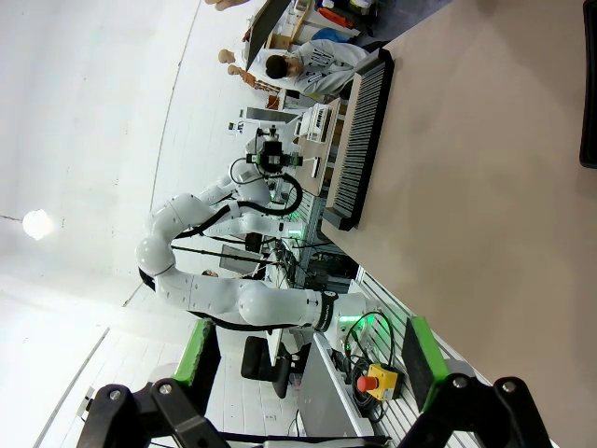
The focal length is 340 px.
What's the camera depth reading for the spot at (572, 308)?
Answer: 0.25 meters.
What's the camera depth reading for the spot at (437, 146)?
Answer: 0.54 meters.
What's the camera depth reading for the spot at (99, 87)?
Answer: 4.36 meters.
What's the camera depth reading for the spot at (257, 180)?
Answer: 1.04 meters.
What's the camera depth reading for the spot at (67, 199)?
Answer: 4.60 meters.
